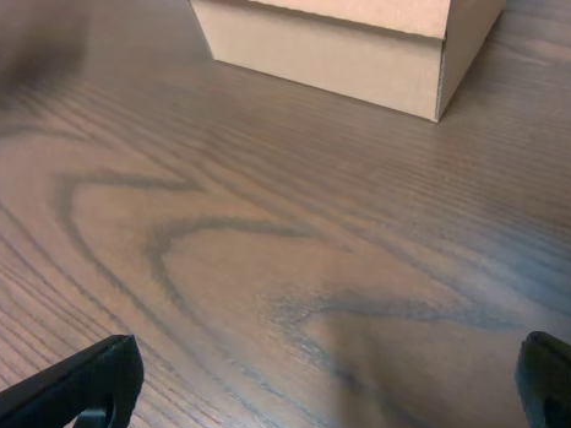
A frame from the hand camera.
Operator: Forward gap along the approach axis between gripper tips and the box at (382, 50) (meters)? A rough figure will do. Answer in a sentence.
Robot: The forward distance from the fingertips along the tool axis to the box at (382, 50) is 0.17m.
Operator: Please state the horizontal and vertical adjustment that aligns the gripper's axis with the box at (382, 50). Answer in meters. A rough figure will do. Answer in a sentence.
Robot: The alignment correction needed for the box at (382, 50) in the gripper's frame is 0.03m to the right and 0.06m up.
